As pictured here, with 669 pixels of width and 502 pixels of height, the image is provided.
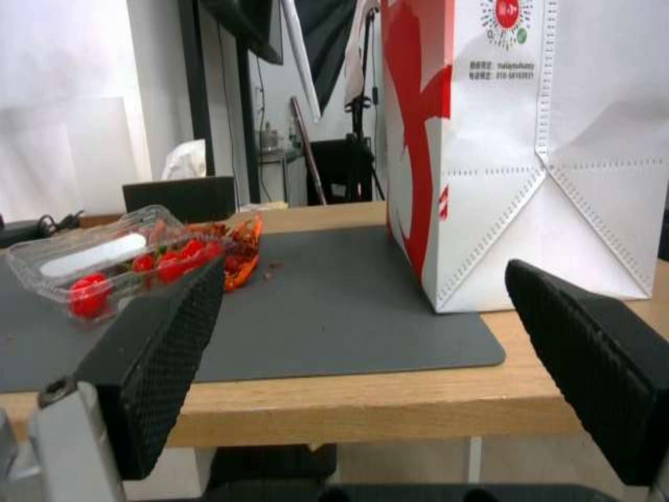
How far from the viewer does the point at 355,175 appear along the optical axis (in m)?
2.29

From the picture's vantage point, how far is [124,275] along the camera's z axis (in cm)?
36.7

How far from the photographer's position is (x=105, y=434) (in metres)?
0.07

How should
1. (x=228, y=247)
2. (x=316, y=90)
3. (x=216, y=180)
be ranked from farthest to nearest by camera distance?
(x=316, y=90) → (x=216, y=180) → (x=228, y=247)

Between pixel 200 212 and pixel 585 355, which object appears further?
pixel 200 212

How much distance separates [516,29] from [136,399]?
31.1 centimetres

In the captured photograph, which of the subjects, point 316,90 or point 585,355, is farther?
point 316,90

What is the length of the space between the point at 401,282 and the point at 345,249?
14.4cm

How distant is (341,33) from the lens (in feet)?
4.52

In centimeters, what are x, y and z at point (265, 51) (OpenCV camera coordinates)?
(-29.6, -64.1, 142.4)

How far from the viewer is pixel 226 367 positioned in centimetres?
26.1

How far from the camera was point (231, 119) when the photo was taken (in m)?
1.33

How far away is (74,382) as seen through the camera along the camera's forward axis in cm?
6.8

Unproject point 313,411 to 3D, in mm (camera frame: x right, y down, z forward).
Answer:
(-14, 74, 212)

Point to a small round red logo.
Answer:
(507, 14)

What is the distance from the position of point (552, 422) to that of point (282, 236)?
474 mm

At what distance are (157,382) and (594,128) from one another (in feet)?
1.11

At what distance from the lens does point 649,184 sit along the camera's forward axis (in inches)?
11.00
